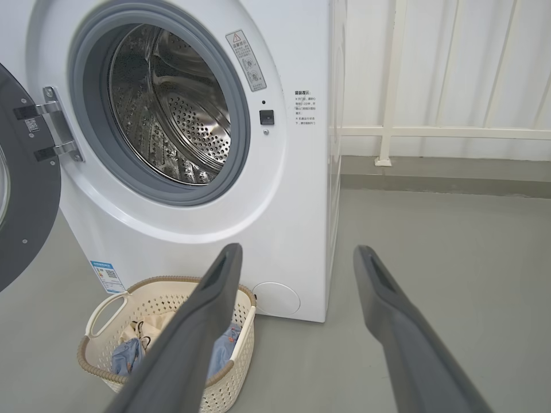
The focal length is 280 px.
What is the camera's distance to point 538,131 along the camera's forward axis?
962 millimetres

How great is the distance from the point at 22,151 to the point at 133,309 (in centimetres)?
34.9

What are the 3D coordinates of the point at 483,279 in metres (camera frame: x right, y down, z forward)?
(0.530, 0.187, 0.693)

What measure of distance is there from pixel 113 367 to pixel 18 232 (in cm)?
29.1

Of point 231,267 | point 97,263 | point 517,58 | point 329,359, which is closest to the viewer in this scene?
point 231,267

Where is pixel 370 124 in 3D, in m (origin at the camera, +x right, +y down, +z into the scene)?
(0.388, -0.337, 1.148)

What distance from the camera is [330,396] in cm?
49.1

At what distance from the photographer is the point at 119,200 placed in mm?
589

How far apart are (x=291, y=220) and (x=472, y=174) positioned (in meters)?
0.953

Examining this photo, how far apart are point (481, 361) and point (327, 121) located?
537 millimetres

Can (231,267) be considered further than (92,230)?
No

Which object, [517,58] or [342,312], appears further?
[517,58]

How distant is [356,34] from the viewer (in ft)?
3.303

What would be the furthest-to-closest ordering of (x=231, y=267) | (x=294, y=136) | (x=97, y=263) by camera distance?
(x=97, y=263)
(x=294, y=136)
(x=231, y=267)

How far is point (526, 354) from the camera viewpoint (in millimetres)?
510

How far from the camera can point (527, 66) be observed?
903mm

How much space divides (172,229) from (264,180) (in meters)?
0.241

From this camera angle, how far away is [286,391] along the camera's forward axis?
0.508m

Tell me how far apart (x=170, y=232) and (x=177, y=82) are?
13.91 inches

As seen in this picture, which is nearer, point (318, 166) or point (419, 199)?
point (318, 166)

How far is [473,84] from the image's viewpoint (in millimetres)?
985

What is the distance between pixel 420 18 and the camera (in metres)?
0.941

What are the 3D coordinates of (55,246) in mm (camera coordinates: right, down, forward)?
(-768, 142, 1005)
